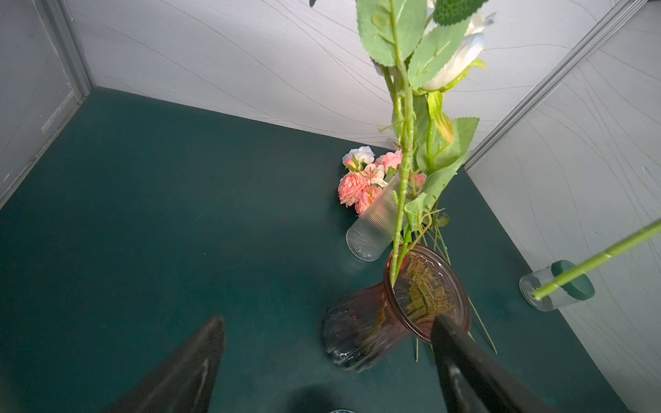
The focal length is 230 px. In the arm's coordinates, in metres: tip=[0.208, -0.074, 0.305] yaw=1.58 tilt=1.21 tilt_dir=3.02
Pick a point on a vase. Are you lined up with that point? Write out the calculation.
Vase: at (370, 320)
Where the gripper would land if it went straight down: (252, 388)
Offset right in the picture ≈ 0.112 m
Offset up in the picture ≈ 0.055 m
Picture right, in the arm's axes = (cos(yaw), sin(yaw)) = (cos(1.58), sin(1.58)) = (-0.009, 1.000)
Picture up, in the arm's axes = (-sin(yaw), cos(yaw)) = (-1.000, -0.009)
Move = offset right * picture right + offset up * picture up = 0.112 * (-0.009, 1.000) + 0.055 * (-1.000, -0.009) = (-0.056, 0.112) m
Goal = tip + move = (0.208, -0.074) + (-0.056, 0.112) = (0.152, 0.038) m
Distance to move = sqrt((-0.056)^2 + 0.112^2) = 0.125 m
Lined up (within 0.02 m)? 0.125 >= 0.02, so no
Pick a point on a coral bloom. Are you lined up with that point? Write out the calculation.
Coral bloom: at (352, 184)
Where the gripper would land if it went straight down: (252, 388)
Offset right in the picture ≈ 0.137 m
Offset up in the picture ≈ 0.335 m
Picture right, in the arm's axes = (cos(yaw), sin(yaw)) = (cos(1.58), sin(1.58)) = (-0.009, 1.000)
Picture up, in the arm's axes = (-sin(yaw), cos(yaw)) = (-1.000, -0.009)
Move = offset right * picture right + offset up * picture up = 0.137 * (-0.009, 1.000) + 0.335 * (-1.000, -0.009) = (-0.336, 0.134) m
Goal = tip + move = (0.208, -0.074) + (-0.336, 0.134) = (-0.128, 0.060) m
Distance to move = sqrt((-0.336)^2 + 0.134^2) = 0.362 m
Lined up (within 0.02 m)? 0.362 >= 0.02, so no
